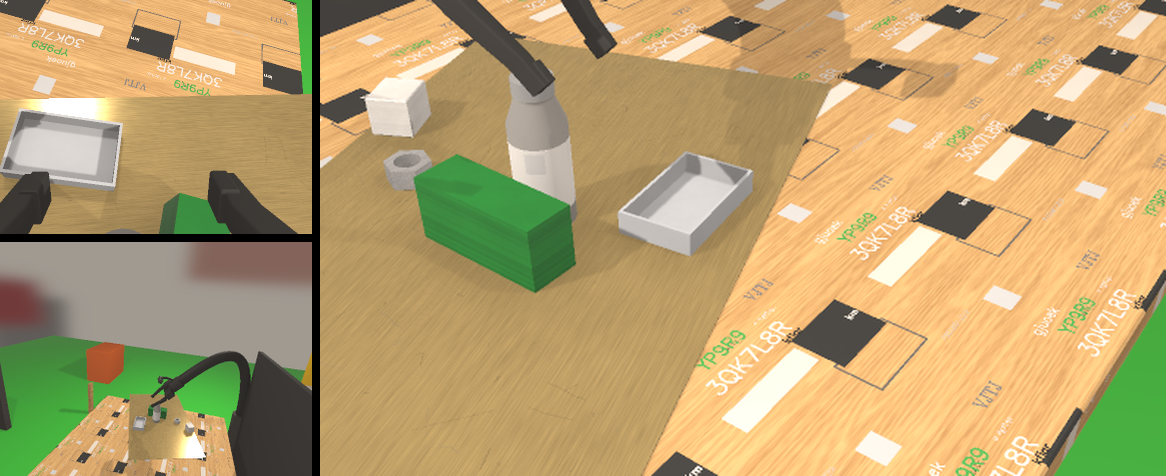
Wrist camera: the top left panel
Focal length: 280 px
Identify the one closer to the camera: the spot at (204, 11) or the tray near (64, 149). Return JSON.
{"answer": "tray near (64, 149)"}

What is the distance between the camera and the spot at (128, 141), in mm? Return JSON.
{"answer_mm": 279}

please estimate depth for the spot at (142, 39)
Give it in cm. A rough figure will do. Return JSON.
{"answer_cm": 34}

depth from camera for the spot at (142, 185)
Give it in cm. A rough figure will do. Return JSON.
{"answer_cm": 26}

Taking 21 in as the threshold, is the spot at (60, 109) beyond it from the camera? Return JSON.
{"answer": false}

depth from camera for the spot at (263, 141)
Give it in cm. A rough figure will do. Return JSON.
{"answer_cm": 31}

